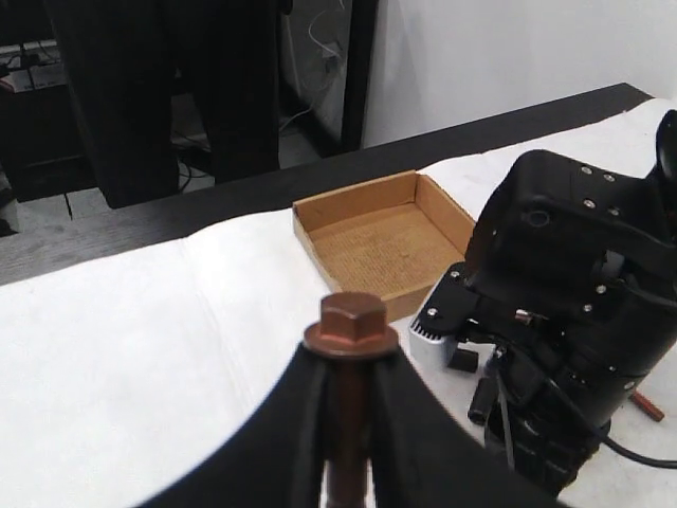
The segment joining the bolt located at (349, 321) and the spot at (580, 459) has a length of 24.6 cm.
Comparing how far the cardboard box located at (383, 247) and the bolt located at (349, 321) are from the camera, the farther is the cardboard box.
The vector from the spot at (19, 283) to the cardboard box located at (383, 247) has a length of 35.1 cm.
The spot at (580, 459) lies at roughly 28.5 cm from the camera.
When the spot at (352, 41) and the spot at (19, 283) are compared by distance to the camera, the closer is the spot at (19, 283).
